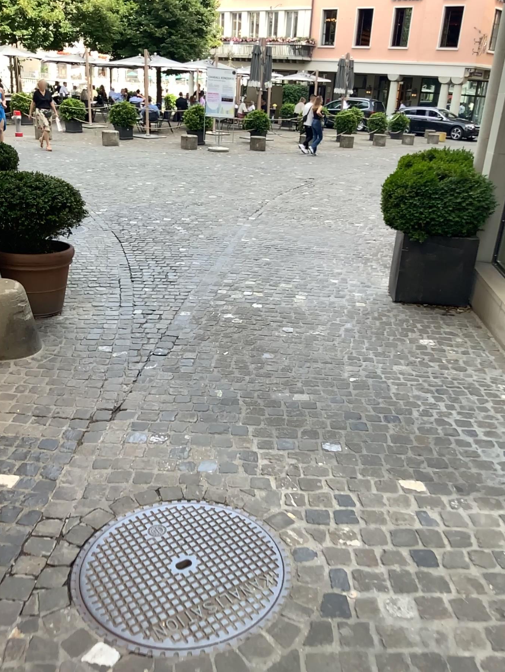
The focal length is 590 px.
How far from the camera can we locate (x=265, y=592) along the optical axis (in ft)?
6.34

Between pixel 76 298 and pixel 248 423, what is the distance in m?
2.25

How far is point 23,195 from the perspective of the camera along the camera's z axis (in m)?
3.89

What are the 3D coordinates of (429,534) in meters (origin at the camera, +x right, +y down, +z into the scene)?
(0.66, 0.74, 2.21)

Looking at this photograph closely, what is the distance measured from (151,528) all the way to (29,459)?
73cm

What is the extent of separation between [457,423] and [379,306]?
1.91 metres

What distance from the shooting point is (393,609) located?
6.12ft

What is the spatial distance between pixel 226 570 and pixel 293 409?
1235 millimetres

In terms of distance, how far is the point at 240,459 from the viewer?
2685mm

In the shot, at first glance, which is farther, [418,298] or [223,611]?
[418,298]

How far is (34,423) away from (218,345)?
140 cm

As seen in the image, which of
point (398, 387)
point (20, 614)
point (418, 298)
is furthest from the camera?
point (418, 298)

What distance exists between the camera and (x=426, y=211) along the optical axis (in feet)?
15.4

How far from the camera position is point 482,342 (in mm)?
4225

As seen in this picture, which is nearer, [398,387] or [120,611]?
[120,611]

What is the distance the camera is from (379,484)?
251 cm

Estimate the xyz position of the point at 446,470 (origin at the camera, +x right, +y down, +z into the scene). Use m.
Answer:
(0.86, 0.60, 2.62)

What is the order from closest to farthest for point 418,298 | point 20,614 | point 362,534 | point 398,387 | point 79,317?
point 20,614
point 362,534
point 398,387
point 79,317
point 418,298

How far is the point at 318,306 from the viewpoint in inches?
188

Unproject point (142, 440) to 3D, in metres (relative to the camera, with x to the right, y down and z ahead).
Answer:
(-0.51, 0.49, 2.79)

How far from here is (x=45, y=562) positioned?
6.60 feet

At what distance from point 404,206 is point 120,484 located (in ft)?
11.0
